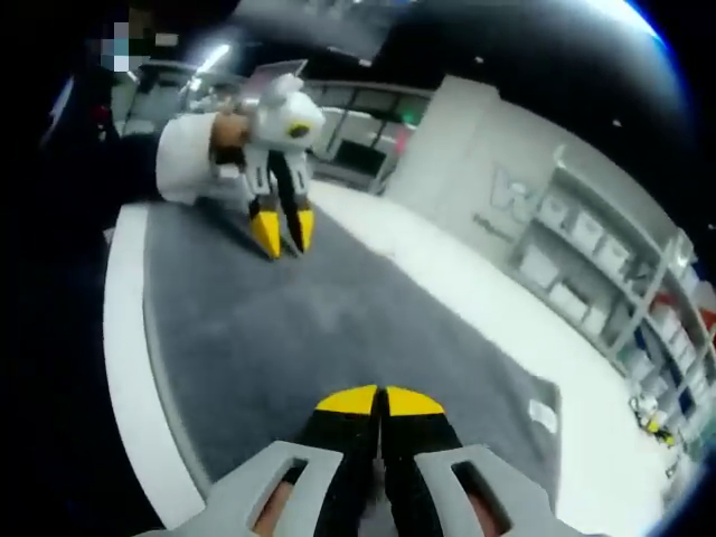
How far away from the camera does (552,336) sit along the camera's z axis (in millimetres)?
501

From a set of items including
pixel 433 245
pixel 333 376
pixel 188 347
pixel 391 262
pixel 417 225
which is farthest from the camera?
pixel 417 225

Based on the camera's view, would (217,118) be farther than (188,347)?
Yes

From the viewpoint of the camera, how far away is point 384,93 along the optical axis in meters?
3.191

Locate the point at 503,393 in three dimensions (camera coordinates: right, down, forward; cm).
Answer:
(13.8, 12.1, 20.2)

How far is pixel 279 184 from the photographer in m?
0.276

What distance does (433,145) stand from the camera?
244.4cm

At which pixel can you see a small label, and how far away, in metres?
(542,415), 0.184 metres

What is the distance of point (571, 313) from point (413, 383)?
247.6cm

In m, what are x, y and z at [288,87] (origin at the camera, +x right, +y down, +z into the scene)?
(-0.087, -0.196, 0.173)

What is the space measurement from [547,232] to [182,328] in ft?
9.354

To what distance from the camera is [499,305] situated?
0.484 m

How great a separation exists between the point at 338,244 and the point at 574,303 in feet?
8.041

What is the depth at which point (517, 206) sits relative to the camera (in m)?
2.228

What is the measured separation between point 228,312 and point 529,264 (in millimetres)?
2410

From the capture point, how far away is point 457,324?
0.298 meters

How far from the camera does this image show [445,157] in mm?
2419

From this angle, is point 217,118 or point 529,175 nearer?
point 217,118
